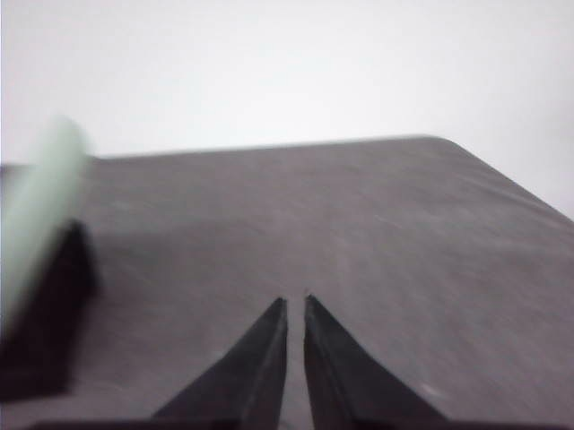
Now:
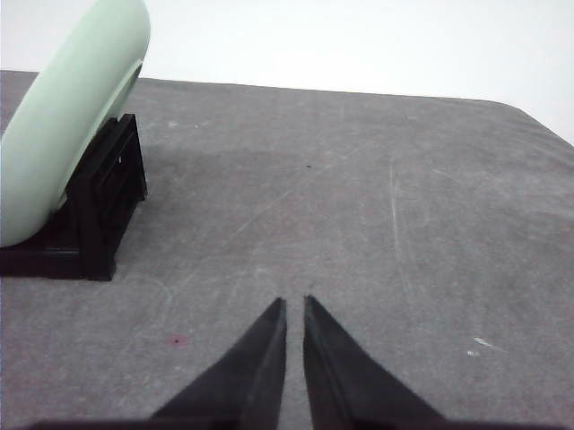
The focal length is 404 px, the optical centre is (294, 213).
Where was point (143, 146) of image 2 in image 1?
[93, 235]
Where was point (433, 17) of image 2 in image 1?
[357, 70]
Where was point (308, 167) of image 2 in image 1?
[260, 231]
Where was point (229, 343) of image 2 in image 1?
out of view
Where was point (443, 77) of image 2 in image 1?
[376, 121]
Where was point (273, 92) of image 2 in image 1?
[220, 155]
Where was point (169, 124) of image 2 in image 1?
[117, 205]
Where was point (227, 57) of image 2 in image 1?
[170, 129]
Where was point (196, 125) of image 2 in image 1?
[146, 203]
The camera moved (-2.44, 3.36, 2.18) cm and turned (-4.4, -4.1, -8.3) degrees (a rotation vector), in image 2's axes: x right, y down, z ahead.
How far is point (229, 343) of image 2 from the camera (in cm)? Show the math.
Same point in image 1: out of view, so can't triangulate
Depth ~ 24.8 cm
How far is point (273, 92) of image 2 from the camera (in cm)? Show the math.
Same point in image 1: (220, 155)
Lens distortion: small
With the camera's turn undone = (220, 155) rotated by (4.4, 4.1, 8.3) degrees = (260, 116)
Shift in y = 116 - 92 = 24 px
Pixels from centre = 116 - 213 = -97 px
Depth = (focal length * move down - pixels from centre * move ahead) / shift = (404 * 3.36 - (-97) * 2.18) / 24 = (1357.44 - (-211.46)) / 24 = 1568.9 / 24 = 65.4 cm
